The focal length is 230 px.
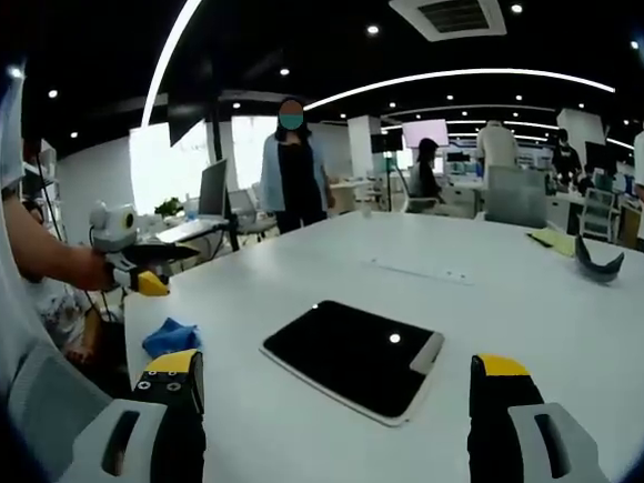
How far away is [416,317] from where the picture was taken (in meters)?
0.34

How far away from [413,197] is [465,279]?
1.87 meters

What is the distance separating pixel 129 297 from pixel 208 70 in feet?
2.66

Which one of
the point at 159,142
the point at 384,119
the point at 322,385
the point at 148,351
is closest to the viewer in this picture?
the point at 322,385

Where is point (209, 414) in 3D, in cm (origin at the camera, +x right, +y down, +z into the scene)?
(-13.6, 20.3, 19.7)

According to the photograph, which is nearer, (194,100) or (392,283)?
(392,283)

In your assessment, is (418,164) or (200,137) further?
(200,137)

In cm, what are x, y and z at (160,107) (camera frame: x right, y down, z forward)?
(-299.2, -253.2, 303.8)

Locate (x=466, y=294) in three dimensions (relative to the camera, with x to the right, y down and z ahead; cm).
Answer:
(27.3, 9.8, 37.3)

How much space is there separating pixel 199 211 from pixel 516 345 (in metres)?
1.24

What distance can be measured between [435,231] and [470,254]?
0.807ft

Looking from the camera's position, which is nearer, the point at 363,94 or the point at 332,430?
the point at 332,430

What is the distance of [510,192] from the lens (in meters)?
1.16

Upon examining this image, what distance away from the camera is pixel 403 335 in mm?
300

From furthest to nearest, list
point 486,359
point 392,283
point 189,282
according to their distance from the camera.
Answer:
1. point 189,282
2. point 392,283
3. point 486,359

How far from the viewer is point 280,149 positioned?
1478 mm

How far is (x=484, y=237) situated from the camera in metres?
0.66

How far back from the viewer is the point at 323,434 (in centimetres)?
17.5

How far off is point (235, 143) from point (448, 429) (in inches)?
207.86

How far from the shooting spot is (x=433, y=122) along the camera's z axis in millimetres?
2422

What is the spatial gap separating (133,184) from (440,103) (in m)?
6.79

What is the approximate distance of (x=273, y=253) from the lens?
75.1 cm

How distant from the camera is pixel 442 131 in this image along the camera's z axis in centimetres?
238.0
